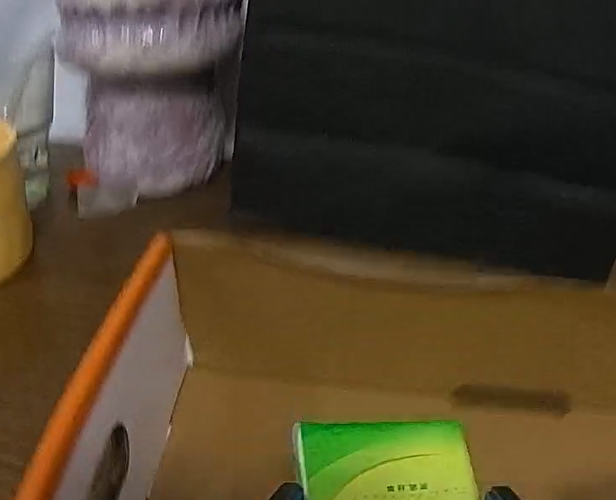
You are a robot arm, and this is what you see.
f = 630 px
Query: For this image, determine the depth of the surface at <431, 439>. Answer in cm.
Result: It's about 14.8 cm away.
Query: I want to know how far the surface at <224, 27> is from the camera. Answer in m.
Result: Somewhere near 0.401 m.
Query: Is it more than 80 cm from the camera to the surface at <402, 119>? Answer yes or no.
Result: no
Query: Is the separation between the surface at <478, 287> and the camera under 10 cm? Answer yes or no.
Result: no
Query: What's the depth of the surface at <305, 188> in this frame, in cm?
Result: 40.0 cm from the camera.
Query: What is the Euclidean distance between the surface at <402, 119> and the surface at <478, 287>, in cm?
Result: Estimated: 14.9 cm.
